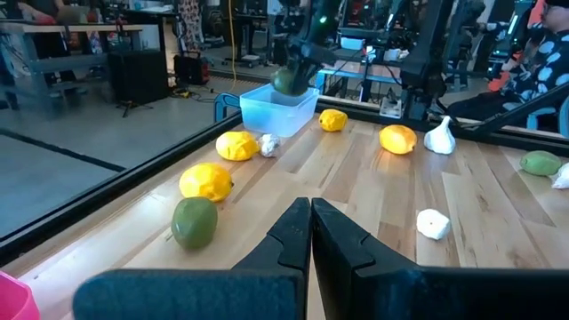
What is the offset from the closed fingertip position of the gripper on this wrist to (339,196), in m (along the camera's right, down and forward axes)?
(0.064, 0.029, 0.295)

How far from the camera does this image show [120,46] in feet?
11.403

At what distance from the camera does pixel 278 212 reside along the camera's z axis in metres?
0.364

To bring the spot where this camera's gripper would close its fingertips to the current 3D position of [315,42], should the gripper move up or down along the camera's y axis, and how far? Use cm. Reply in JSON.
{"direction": "up", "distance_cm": 22.9}

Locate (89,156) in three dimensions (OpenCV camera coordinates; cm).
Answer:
(-152.4, -4.4, 221.0)

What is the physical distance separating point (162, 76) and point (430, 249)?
152.84 inches

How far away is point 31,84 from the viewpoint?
2.932 m

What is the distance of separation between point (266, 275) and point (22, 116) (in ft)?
12.821

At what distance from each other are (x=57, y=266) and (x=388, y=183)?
0.421 meters

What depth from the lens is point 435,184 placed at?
1.491 ft

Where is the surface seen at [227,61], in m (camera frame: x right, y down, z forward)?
(-1.123, -1.913, 5.457)

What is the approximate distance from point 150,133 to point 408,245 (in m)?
2.770

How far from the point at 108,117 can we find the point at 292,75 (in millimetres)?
3080

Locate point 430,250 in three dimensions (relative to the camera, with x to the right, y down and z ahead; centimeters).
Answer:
(16.2, 9.8, 32.0)

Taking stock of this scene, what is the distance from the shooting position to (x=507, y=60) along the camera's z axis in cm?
157.0

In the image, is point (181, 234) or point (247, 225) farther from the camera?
point (247, 225)

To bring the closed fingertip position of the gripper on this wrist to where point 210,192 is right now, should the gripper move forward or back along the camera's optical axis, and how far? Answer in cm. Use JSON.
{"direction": "forward", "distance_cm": 23.7}

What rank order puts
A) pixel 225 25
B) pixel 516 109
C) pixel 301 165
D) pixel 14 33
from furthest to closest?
pixel 225 25 > pixel 14 33 > pixel 516 109 > pixel 301 165

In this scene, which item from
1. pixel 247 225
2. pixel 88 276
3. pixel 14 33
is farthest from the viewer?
pixel 14 33

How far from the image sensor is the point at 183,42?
4.505 metres

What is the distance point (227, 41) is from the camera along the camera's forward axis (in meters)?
5.456

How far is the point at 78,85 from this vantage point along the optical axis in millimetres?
3403

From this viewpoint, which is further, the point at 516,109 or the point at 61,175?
the point at 61,175

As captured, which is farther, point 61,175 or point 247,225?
point 61,175

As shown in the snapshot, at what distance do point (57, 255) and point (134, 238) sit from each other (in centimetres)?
6.8

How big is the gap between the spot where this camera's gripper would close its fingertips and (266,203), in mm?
275

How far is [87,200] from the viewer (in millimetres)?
334
